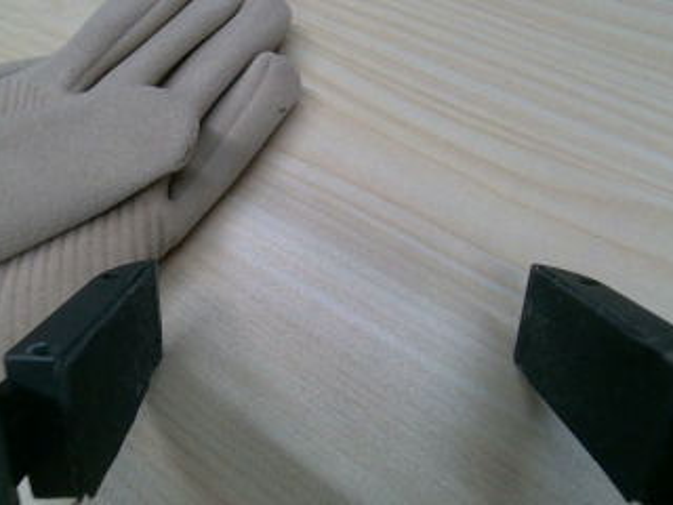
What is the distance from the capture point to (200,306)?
0.111 meters

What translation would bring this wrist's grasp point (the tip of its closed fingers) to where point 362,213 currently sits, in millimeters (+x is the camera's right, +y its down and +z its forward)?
(9, -17, 14)

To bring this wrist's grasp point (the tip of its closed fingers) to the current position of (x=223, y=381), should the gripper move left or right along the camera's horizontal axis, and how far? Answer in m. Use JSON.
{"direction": "left", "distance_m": 0.024}

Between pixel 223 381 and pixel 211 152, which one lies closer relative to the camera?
pixel 223 381

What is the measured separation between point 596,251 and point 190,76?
12.2 cm

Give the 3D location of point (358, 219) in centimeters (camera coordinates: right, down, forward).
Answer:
(0.6, -0.9, 12.6)

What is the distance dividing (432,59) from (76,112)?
112mm

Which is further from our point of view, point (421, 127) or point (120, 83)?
point (421, 127)

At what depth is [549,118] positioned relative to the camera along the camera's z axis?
148 millimetres

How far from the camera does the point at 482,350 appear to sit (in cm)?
11.1

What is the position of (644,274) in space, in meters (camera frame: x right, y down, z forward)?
(0.079, 0.006, 0.124)

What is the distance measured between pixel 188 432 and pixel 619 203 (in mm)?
128

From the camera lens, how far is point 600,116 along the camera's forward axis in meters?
0.149

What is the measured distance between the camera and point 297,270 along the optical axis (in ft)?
0.384

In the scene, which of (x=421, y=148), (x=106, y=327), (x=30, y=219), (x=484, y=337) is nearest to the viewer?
(x=106, y=327)

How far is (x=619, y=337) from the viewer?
0.228 ft

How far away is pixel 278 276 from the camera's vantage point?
0.116 m

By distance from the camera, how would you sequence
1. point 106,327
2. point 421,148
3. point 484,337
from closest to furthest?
point 106,327 → point 484,337 → point 421,148

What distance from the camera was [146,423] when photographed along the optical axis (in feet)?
0.317

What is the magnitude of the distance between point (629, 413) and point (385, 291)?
58mm

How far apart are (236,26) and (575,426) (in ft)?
0.453

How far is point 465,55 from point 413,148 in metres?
0.046

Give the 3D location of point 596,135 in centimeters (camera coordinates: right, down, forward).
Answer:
(7.8, -3.5, 14.6)

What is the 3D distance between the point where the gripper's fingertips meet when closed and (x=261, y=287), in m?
0.017

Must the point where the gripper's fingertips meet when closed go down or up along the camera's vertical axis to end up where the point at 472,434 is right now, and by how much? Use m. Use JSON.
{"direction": "down", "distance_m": 0.033}

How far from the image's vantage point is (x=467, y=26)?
0.542ft

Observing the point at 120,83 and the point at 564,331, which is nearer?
the point at 564,331
